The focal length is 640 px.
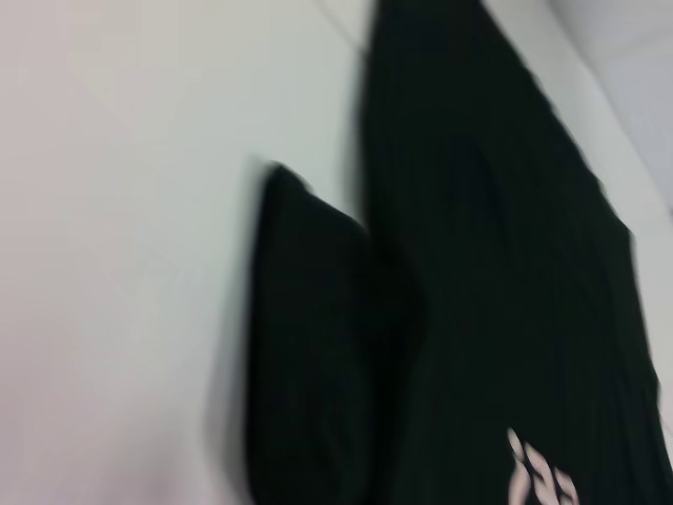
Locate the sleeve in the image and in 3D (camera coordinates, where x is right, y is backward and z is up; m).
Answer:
(306, 337), at (-0.009, -0.260, -0.033)

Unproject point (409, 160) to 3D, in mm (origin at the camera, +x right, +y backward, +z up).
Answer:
(49, -390, 58)

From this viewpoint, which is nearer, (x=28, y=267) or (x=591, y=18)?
(x=28, y=267)

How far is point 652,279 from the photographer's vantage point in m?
0.867

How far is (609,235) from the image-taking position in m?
0.729

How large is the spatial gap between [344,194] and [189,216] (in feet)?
0.359

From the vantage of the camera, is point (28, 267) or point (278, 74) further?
point (278, 74)

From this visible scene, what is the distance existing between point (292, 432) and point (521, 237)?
32.2 cm

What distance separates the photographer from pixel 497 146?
533 millimetres

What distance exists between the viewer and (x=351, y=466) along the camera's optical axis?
25.4 centimetres

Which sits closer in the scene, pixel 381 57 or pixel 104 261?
pixel 104 261

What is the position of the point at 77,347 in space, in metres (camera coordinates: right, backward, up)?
(-0.071, -0.182, -0.026)

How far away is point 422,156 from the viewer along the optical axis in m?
0.407

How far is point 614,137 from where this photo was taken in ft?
3.263

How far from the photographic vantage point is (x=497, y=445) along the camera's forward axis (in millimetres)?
353

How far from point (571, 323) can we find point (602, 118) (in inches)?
21.36

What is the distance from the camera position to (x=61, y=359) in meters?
0.177

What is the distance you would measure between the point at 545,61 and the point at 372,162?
0.545 metres
